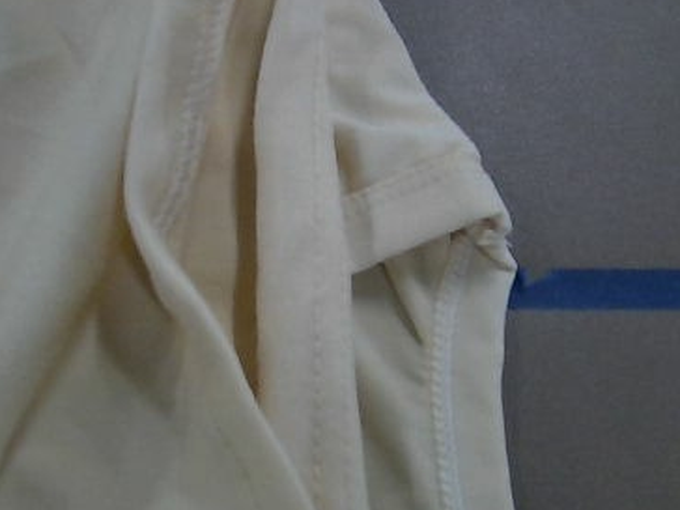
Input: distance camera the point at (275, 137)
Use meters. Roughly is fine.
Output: 0.20 meters
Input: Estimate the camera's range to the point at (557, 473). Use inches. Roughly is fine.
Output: 8 inches
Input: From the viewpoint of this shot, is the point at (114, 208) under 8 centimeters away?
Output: no
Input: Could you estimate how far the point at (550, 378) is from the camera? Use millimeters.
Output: 199 millimeters
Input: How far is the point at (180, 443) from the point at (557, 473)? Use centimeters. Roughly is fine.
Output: 8 centimeters
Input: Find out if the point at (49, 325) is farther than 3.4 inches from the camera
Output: yes
